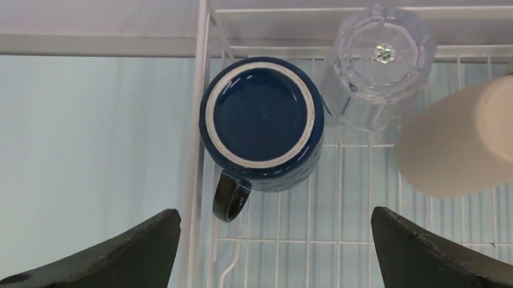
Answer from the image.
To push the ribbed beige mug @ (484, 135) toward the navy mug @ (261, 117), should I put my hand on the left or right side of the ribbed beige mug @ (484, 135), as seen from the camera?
right
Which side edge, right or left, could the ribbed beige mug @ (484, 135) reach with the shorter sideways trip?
right
